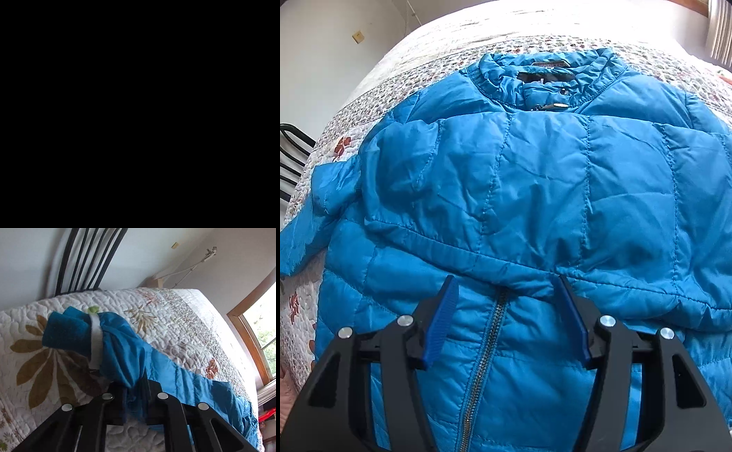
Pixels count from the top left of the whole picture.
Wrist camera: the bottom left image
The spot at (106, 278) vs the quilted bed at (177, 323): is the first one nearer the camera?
No
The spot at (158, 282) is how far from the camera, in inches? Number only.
61.2
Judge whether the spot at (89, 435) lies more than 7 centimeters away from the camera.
No
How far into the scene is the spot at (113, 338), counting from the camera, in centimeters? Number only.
9.9
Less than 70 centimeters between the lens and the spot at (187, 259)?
No
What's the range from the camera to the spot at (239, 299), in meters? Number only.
1.351
